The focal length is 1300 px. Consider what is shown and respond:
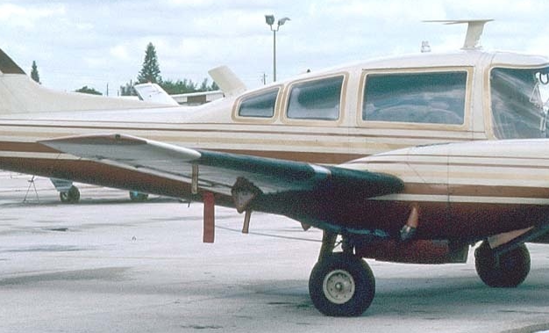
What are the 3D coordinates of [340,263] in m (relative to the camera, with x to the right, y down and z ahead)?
(0.63, 0.92, 12.40)

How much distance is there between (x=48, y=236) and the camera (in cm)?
2235

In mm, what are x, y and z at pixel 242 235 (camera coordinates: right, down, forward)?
(-556, 1189, 22572)

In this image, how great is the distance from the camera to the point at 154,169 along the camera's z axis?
12.2 m

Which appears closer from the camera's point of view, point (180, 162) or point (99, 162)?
point (180, 162)

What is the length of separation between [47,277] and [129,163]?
14.7 ft

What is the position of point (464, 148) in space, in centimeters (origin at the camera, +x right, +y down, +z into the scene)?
(174, -17, 1190)

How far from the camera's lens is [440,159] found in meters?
11.9

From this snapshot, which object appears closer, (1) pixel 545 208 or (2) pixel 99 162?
(1) pixel 545 208

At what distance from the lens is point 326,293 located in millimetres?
12314

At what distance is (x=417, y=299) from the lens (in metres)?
13.6

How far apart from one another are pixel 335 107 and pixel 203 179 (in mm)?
1729

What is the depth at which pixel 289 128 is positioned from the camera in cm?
1332

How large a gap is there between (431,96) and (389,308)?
2137 mm

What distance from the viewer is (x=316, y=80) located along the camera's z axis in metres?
13.3

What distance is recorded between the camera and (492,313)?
40.5ft

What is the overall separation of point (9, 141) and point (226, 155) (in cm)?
417

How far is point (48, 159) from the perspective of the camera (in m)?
14.6

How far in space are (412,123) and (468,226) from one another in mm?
1436

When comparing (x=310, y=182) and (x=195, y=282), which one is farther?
(x=195, y=282)

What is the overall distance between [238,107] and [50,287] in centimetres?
323
